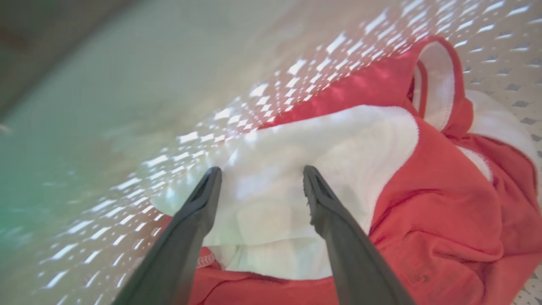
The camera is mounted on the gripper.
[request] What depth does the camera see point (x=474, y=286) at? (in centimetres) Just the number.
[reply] 12.8
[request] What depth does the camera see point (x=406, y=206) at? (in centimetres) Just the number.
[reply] 12.7
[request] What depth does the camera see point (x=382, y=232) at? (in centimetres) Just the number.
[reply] 13.1
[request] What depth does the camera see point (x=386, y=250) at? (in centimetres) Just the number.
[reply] 13.6
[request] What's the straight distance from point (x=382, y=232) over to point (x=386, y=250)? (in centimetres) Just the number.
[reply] 1.7
